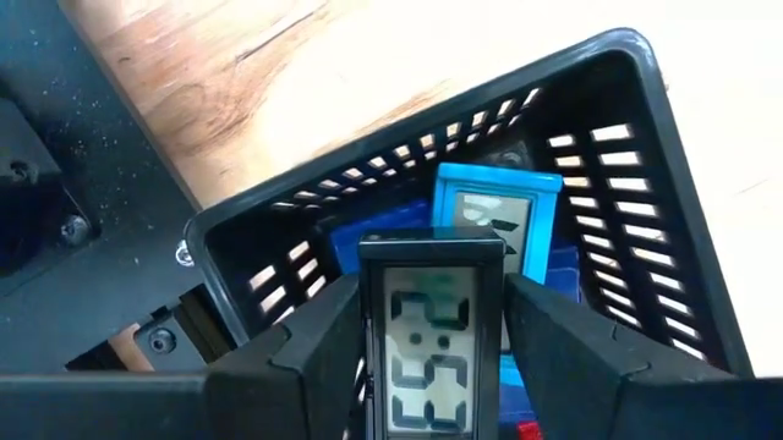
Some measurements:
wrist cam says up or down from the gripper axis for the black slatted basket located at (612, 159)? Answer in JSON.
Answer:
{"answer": "up"}
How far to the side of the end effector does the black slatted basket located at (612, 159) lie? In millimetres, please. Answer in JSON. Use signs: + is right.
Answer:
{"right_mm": 46}
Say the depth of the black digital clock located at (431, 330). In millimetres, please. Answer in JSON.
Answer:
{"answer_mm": 95}
